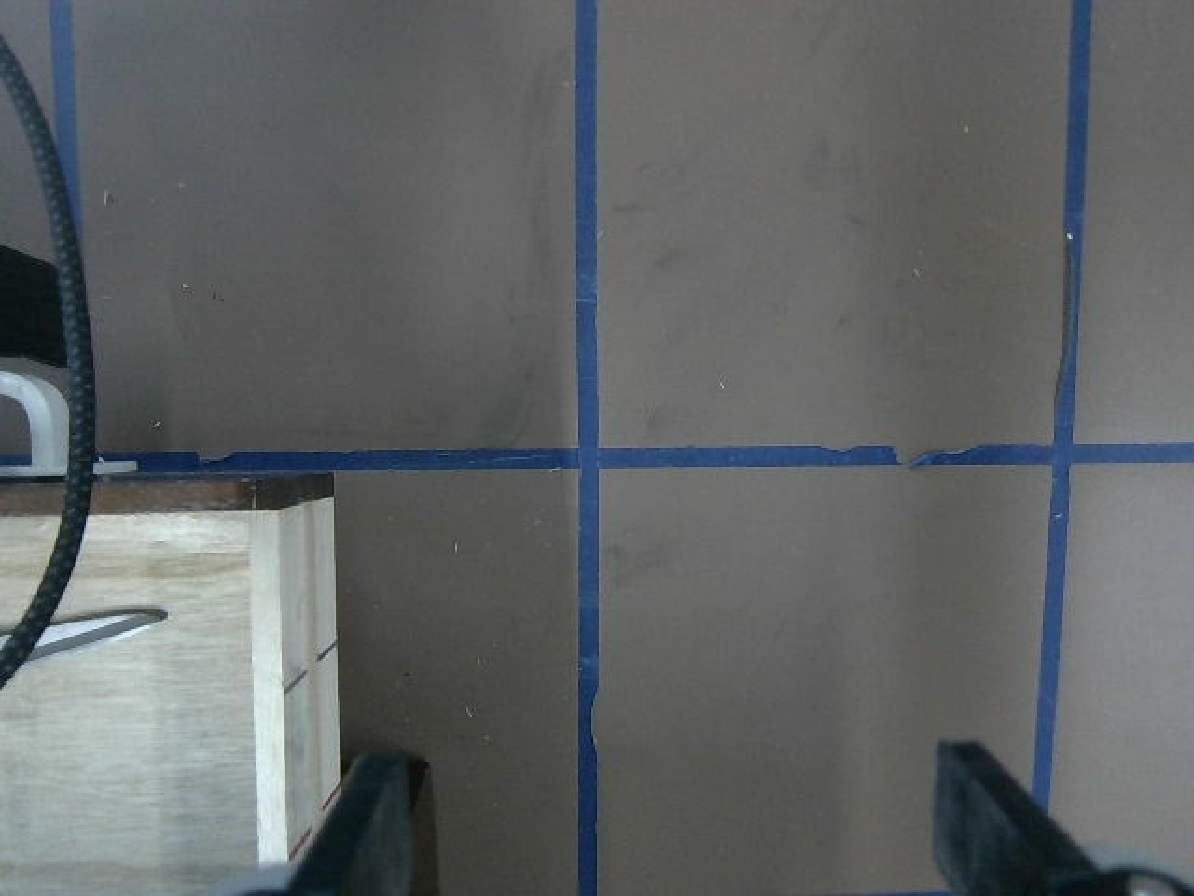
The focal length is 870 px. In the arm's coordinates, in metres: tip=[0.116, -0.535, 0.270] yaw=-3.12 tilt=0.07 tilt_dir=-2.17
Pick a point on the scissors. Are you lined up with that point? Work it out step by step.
Scissors: pixel (68, 635)
Where the gripper would land: (608, 542)
Gap right in the image: about -0.195 m
Gap up in the image: about -0.009 m
Image right, in the arm's axes = (cos(yaw), sin(yaw)) = (cos(-3.12), sin(-3.12)) = (-1.000, -0.022)
Image up, in the arm's axes = (-sin(yaw), cos(yaw)) = (0.022, -1.000)
Move = gap right * image right + gap up * image up = -0.195 * (-1.000, -0.022) + (-0.009) * (0.022, -1.000) = (0.195, 0.013) m
Target = tip + move = (0.116, -0.535) + (0.195, 0.013) = (0.311, -0.522) m
Distance to move = sqrt(0.195^2 + 0.013^2) = 0.195 m
Lined up (within 0.02 m)? 0.195 >= 0.02, so no
